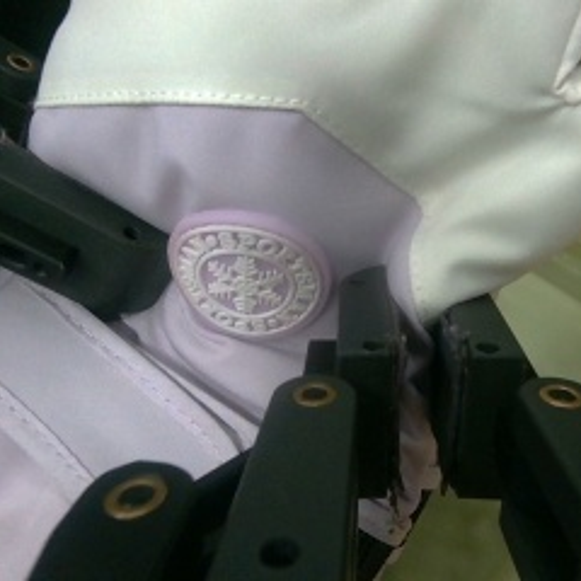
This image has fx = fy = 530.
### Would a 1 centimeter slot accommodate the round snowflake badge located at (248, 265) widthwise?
No.

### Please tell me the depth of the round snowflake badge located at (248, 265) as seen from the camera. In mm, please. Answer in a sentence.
In this image, the depth of the round snowflake badge located at (248, 265) is roughly 89 millimeters.

